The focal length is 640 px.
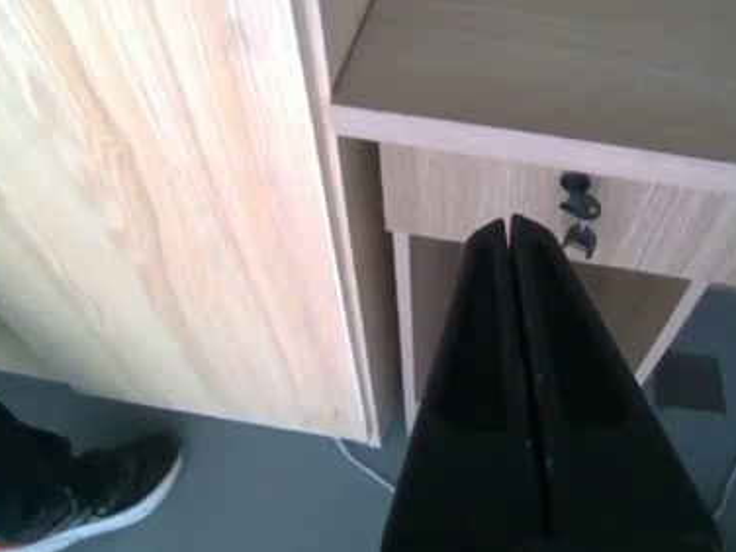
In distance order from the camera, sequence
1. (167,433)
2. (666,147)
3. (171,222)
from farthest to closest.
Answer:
(167,433) > (171,222) > (666,147)

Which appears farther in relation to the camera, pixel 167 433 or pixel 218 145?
pixel 167 433

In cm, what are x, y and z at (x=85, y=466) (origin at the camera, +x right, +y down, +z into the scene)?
(-38.1, 25.9, 91.7)

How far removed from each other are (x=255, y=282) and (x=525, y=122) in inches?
11.58

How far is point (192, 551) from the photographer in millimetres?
949

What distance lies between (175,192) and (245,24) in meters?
0.177

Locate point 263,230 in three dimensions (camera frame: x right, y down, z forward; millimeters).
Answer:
(-81, -36, 515)

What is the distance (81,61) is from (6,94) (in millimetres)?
79

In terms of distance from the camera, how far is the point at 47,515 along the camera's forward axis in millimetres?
846

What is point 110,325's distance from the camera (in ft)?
2.382

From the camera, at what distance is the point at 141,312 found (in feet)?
2.236

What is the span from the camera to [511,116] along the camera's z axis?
40.1cm

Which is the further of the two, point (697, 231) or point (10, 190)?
point (10, 190)

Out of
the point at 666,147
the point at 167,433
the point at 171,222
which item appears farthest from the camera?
the point at 167,433

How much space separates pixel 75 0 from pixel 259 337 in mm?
380

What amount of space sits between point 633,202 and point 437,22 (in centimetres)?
18.9

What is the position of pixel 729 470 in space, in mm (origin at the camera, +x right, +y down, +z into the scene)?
(554, 301, 927)

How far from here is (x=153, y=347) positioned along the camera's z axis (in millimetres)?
750

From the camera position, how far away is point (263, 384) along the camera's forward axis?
0.788 metres

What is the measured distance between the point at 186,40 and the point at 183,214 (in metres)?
0.172

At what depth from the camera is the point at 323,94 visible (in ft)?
1.332

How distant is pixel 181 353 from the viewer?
2.468 ft
